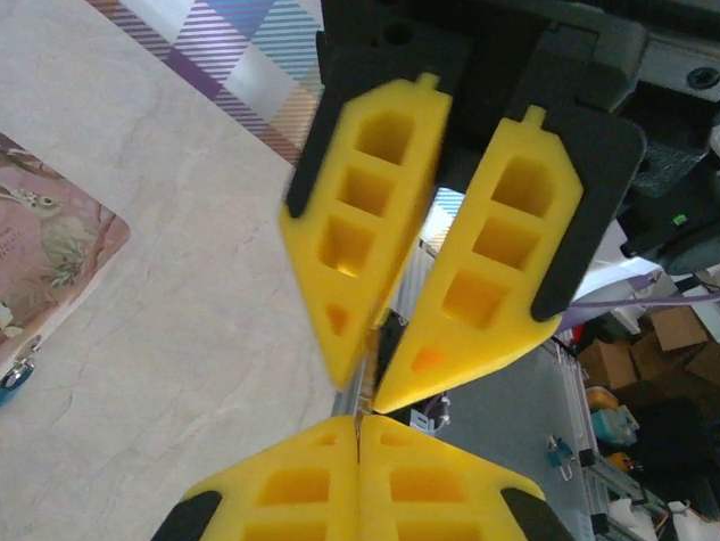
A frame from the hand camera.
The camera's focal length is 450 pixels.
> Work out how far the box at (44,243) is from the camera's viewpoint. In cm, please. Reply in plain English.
It's roughly 31 cm from the lens.
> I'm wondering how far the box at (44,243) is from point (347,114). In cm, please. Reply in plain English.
Around 31 cm.
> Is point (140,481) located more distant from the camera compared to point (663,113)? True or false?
true
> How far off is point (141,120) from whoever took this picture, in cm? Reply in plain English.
Looks like 54 cm.
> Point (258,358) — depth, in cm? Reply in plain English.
The depth is 48 cm.
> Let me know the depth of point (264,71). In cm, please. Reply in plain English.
Looks like 67 cm.
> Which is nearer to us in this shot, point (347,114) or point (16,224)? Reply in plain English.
It looks like point (347,114) is nearer.
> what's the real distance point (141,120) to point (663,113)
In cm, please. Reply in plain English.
About 57 cm apart.
